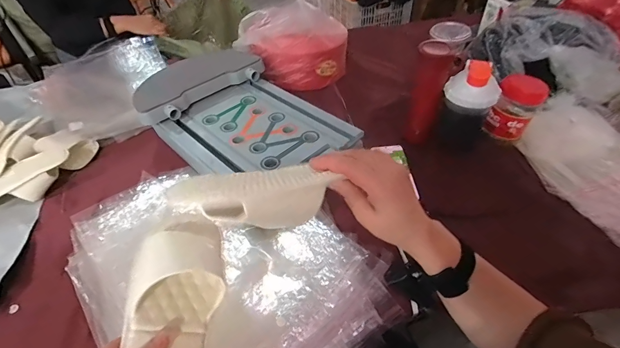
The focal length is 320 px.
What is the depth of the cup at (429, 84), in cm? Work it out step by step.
Edges: (438, 40), (422, 142)
Actual size ≈ 21.8 cm
Size in the image = sqrt((438 - 422)^2 + (142 - 40)^2) = 103 px
Depth = focal length * actual size / size in the image = 320 * 21.8 / 103 = 67.7 cm
